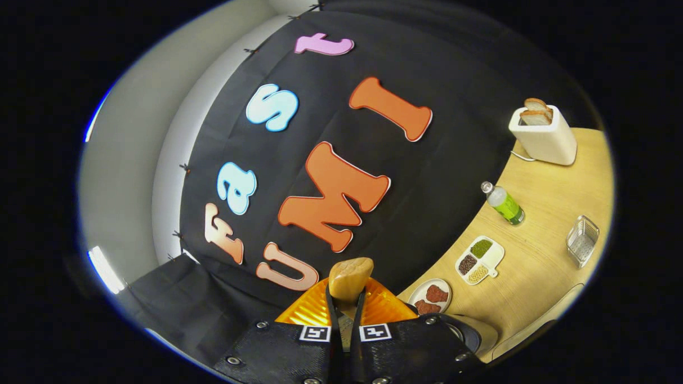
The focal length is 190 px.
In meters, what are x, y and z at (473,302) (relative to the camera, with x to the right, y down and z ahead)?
(0.392, 0.366, 0.323)

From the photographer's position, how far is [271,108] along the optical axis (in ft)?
1.961

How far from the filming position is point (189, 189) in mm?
744

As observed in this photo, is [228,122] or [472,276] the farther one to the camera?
[228,122]

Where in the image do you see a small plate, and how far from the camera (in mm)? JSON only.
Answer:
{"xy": [430, 297], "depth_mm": 499}

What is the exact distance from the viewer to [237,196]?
2.311 feet

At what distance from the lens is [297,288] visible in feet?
2.568

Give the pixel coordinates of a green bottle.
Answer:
(504,204)

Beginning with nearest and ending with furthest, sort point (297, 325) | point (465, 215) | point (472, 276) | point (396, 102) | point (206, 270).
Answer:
point (297, 325)
point (472, 276)
point (396, 102)
point (465, 215)
point (206, 270)

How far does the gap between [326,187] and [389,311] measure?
55.8 centimetres

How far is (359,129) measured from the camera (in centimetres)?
58.5

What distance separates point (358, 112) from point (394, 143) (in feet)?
0.581

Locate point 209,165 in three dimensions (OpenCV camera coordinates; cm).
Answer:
(-63.9, -14.8, 69.8)

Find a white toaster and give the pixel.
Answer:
(544, 135)

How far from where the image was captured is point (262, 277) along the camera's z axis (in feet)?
2.621

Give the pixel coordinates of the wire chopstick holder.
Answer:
(582, 240)

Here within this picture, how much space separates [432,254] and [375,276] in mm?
270

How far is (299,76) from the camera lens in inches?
22.05

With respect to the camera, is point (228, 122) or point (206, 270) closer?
point (228, 122)

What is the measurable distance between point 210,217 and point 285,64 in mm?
902

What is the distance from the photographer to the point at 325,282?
0.120 meters
